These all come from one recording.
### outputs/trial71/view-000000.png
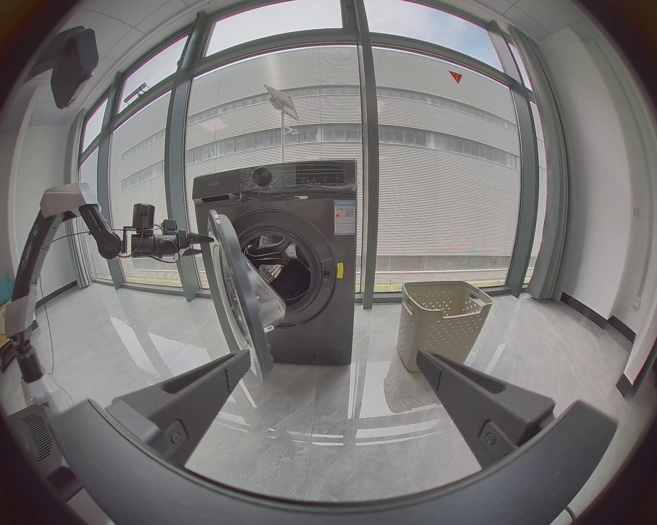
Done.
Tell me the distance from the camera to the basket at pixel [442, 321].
It's roughly 0.575 m from the lens.
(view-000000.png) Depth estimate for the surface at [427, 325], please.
Roughly 0.590 m from the viewpoint.
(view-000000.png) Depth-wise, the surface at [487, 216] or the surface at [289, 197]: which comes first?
Going with the surface at [289, 197].
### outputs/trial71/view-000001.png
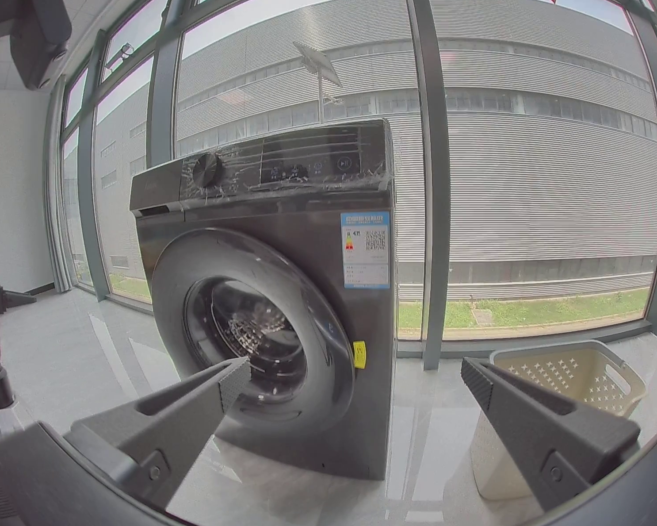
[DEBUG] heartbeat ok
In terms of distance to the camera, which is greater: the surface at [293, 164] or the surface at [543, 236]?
The surface at [543, 236], by depth.
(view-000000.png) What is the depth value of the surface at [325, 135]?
1.025 m from the camera.
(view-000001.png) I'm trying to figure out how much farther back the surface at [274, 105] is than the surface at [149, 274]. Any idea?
Depth difference is 0.442 m.
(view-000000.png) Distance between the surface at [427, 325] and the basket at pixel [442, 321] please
approx 0.061 m
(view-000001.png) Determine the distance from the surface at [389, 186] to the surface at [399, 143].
That's roughly 0.702 m.
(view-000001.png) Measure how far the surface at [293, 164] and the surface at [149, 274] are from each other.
Just about 0.466 m.
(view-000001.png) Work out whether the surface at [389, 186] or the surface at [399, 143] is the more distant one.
The surface at [399, 143] is the more distant one.
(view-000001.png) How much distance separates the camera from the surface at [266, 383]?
0.519 m or so.
